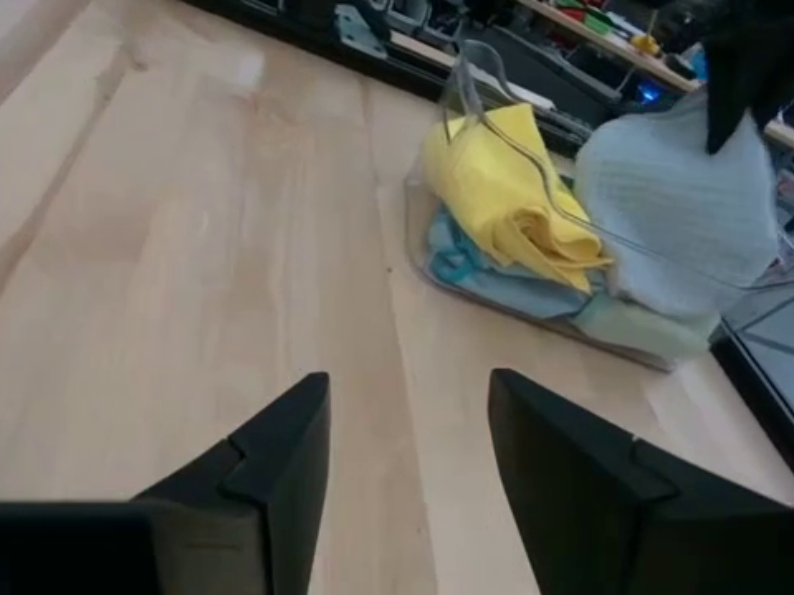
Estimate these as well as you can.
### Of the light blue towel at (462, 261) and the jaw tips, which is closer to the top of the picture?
The light blue towel at (462, 261)

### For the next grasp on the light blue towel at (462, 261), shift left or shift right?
Right

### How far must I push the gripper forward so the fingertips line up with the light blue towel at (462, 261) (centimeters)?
22.9 cm

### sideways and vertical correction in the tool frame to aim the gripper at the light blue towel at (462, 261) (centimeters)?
5.5 cm to the right, then 4.0 cm down

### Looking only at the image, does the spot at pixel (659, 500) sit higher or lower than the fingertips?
Lower

